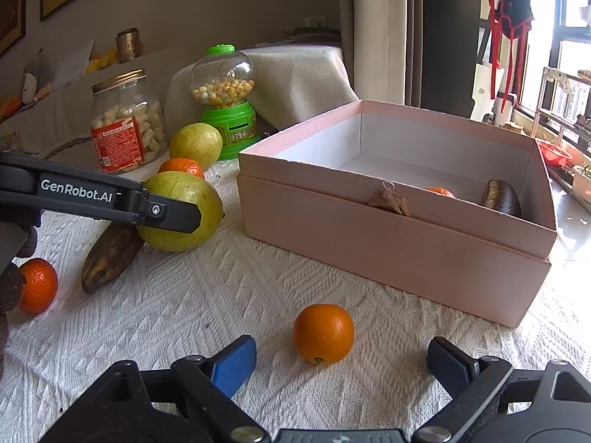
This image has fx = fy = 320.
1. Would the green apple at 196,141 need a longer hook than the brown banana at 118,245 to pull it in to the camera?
yes
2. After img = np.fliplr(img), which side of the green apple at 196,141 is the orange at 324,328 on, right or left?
left
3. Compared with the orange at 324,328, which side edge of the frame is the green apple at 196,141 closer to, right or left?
left
